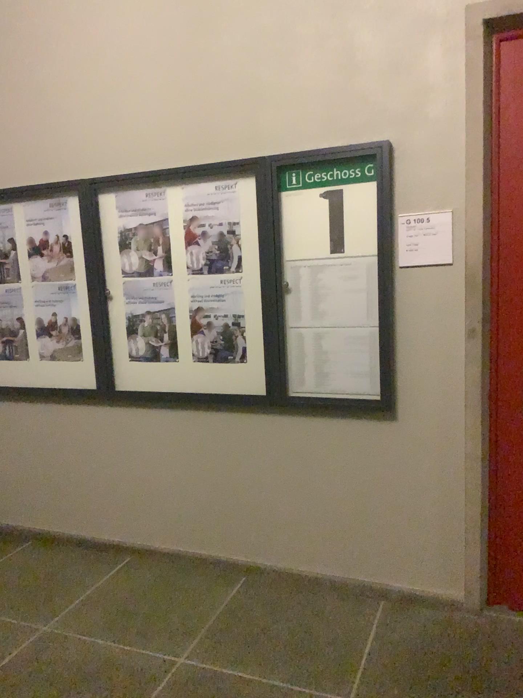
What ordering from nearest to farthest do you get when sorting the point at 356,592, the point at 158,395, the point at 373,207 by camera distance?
1. the point at 373,207
2. the point at 356,592
3. the point at 158,395

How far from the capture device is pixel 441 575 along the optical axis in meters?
2.55

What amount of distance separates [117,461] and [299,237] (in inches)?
61.9

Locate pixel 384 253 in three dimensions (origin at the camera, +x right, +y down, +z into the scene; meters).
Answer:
(0.52, -0.37, 2.43)

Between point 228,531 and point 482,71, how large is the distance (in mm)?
2366

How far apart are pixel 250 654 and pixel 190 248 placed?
1.79 m

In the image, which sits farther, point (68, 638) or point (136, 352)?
point (136, 352)

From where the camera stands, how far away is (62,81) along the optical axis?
9.65 ft

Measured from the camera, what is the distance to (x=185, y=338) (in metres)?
2.88

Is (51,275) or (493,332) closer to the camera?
(493,332)

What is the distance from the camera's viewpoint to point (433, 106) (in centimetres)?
231

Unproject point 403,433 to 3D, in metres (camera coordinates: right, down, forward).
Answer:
(0.63, 0.40, 2.53)

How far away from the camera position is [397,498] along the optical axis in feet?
8.46

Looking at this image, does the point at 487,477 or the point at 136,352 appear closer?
the point at 487,477

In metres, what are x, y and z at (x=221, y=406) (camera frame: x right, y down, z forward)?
(-0.20, 0.32, 2.85)

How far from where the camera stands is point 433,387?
2449 millimetres

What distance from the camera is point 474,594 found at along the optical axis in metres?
2.50

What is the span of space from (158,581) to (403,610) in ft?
3.82

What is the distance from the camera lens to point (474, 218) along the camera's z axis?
89.6 inches

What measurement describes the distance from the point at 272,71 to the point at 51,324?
5.73 feet

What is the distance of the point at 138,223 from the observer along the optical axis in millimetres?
2879

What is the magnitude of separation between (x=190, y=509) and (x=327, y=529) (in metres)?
0.73

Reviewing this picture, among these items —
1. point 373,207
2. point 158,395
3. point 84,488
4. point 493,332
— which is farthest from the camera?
point 84,488
